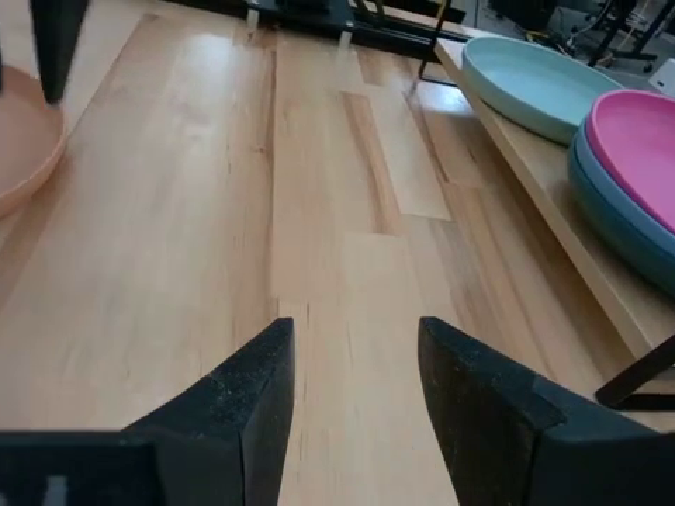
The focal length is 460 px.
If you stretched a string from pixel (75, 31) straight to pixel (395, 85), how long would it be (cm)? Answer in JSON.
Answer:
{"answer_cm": 36.0}
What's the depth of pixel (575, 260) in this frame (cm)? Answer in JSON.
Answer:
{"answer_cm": 28.8}
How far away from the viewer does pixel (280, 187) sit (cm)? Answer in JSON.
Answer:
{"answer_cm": 32.0}
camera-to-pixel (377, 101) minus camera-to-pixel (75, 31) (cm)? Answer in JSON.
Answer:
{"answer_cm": 26.2}
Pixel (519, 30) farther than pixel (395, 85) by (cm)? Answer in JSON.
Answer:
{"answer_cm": 301.1}
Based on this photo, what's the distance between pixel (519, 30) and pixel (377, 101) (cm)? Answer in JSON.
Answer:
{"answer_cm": 367.3}
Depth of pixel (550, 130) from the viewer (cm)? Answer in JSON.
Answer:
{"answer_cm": 37.2}
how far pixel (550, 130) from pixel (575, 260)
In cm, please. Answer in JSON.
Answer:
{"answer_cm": 13.6}
